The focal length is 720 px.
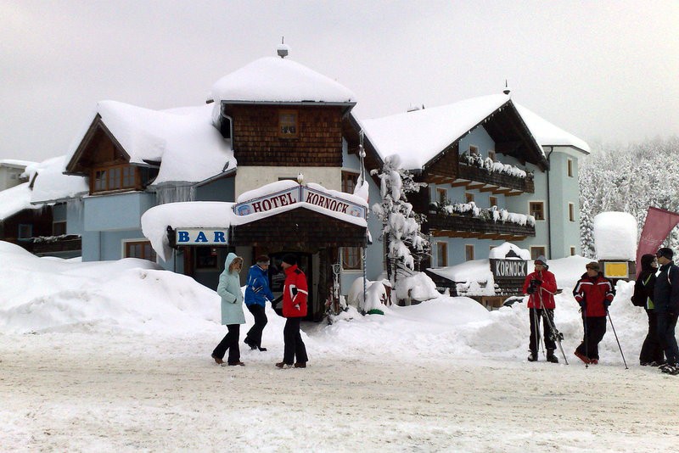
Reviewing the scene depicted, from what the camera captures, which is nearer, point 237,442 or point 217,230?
point 237,442

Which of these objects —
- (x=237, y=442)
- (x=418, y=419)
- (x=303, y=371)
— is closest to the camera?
(x=237, y=442)

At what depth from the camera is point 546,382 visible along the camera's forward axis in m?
9.87

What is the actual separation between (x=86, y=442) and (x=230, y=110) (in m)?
17.9

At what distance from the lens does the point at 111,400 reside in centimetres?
757

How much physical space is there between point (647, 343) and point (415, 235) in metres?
14.2

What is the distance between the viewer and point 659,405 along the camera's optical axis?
825 cm

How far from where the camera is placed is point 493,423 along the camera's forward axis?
270 inches

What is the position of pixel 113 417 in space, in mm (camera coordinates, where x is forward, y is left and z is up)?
(6715, 2116, -1790)

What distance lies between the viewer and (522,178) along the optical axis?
36688 millimetres

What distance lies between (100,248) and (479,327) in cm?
1621

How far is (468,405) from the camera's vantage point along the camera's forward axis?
7.89 meters

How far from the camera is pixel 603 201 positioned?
258ft

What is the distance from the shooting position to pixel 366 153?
2680 centimetres

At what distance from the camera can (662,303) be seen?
11.4 m

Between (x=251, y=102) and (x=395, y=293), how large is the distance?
855 cm

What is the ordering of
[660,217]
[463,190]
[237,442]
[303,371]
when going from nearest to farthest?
[237,442]
[303,371]
[660,217]
[463,190]

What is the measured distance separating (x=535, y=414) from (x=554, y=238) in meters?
33.2

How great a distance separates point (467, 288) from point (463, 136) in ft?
22.0

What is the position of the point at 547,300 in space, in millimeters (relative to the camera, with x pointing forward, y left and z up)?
(12867, -3720, -1331)

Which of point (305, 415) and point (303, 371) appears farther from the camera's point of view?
point (303, 371)

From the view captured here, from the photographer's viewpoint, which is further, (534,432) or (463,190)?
(463,190)

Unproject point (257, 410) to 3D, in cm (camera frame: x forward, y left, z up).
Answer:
(720, 82, -184)
